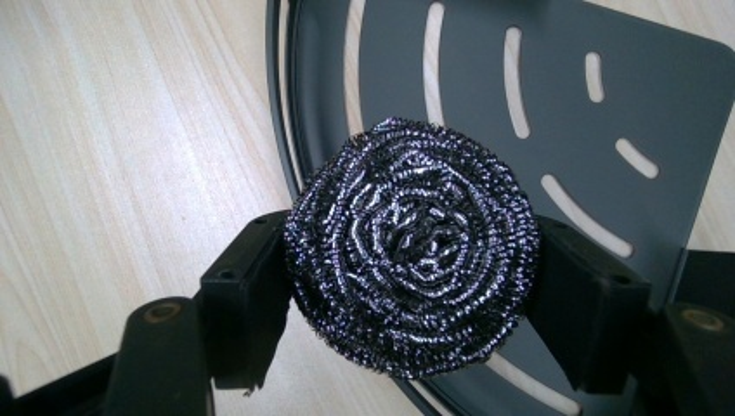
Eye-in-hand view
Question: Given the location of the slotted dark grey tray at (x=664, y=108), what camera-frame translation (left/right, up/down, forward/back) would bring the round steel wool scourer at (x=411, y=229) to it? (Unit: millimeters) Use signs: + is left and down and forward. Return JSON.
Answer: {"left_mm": -138, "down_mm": -54, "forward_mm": 106}

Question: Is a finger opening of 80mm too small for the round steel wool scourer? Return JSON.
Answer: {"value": false}

